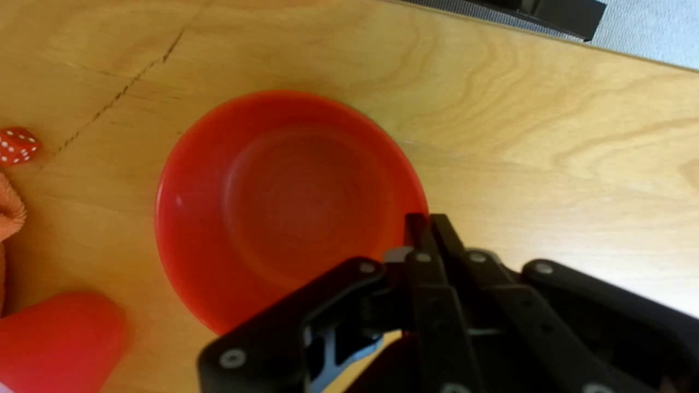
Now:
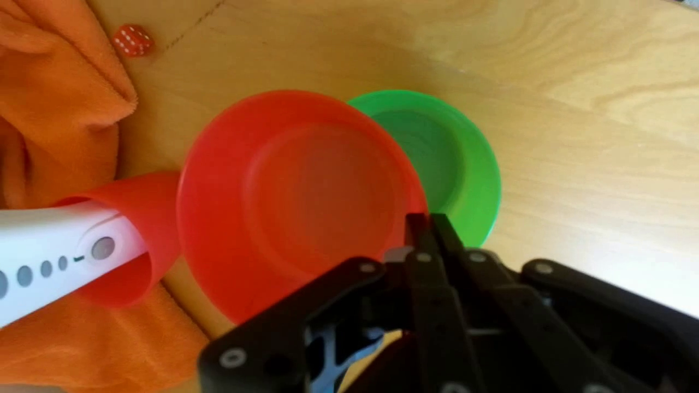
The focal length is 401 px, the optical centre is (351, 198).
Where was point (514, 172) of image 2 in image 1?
[481, 242]
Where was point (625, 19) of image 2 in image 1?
[568, 73]
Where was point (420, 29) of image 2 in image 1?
[355, 102]
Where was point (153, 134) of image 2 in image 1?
[52, 250]
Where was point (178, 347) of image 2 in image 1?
out of view
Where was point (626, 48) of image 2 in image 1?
[575, 102]
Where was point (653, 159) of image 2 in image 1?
[622, 211]
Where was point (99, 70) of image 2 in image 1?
out of view
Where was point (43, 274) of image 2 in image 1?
out of view
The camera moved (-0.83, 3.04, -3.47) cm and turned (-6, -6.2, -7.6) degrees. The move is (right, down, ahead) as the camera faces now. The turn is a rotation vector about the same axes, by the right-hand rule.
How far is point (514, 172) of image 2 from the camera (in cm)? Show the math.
Same point in image 1: (481, 242)
Lens distortion: small
With the camera's turn undone = (481, 242) rotated by (6, 6.2, 7.6) degrees = (525, 221)
Shift in y = 221 - 172 = 49 px
Pixels from centre = 221 - 198 = 23 px
Depth = (focal length * move down - pixels from centre * move ahead) / shift = (401 * 3.04 - 23 * (-3.47)) / 49 = (1219.04 - (-79.81)) / 49 = 1298.85 / 49 = 26.5 cm
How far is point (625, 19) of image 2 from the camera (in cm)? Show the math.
Same point in image 1: (568, 73)
Lens distortion: small
With the camera's turn undone = (568, 73) rotated by (6, 6.2, 7.6) degrees = (657, 51)
Shift in x = 657 - 625 = 32 px
Pixels from centre = 657 - 351 = 306 px
Depth = (focal length * move right - pixels from centre * move ahead) / shift = (401 * (-0.83) - 306 * (-3.47)) / 32 = (-332.83 - (-1061.82)) / 32 = 728.99 / 32 = 22.8 cm
